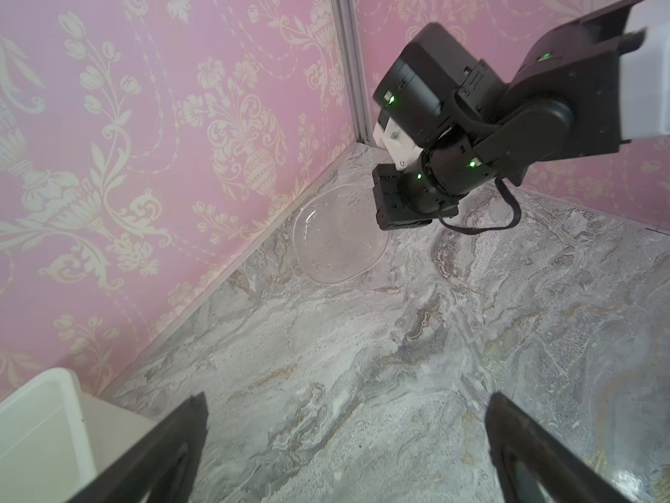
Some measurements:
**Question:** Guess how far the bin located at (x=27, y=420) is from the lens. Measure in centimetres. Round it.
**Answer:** 37cm

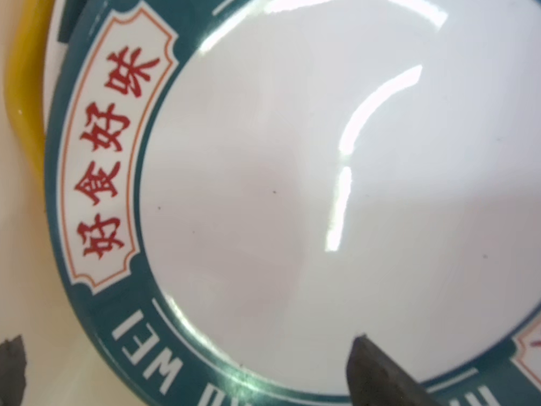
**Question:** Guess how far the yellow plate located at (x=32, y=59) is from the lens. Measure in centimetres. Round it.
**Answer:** 8cm

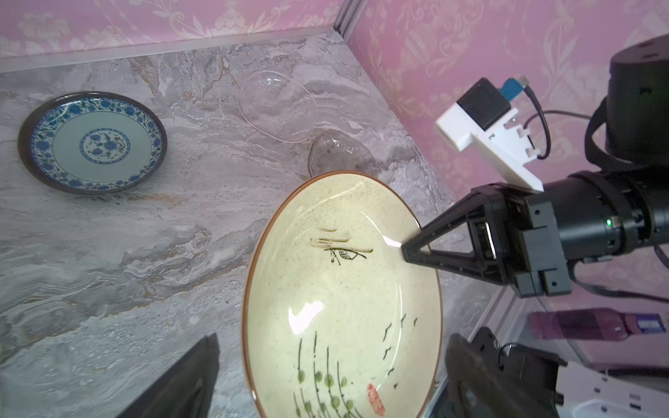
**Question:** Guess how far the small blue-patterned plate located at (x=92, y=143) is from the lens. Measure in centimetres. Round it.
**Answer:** 35cm

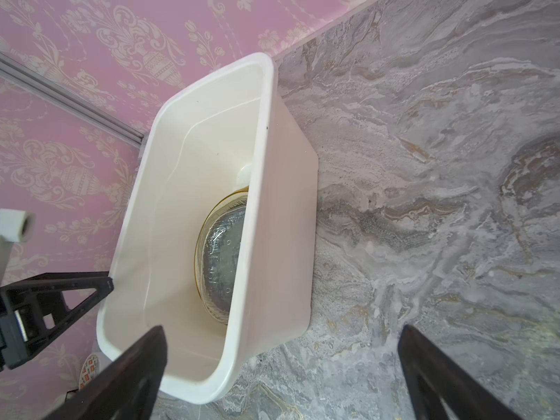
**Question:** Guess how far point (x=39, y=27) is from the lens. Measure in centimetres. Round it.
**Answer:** 52cm

